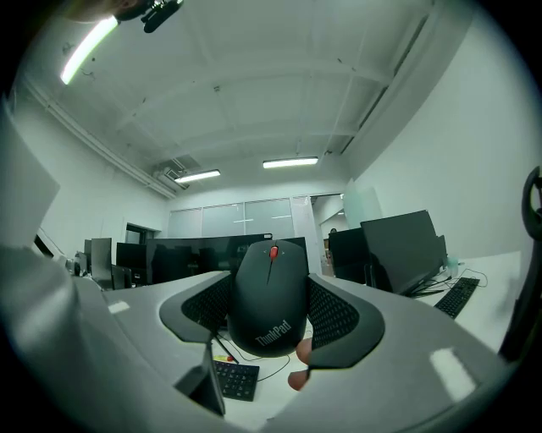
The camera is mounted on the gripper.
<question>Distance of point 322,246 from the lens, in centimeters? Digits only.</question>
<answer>289.0</answer>
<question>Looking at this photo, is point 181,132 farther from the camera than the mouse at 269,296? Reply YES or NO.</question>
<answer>YES</answer>
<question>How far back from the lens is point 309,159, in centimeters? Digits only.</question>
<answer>246.3</answer>
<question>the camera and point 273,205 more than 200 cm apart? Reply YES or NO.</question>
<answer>YES</answer>
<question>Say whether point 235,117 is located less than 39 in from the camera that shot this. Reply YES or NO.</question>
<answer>NO</answer>
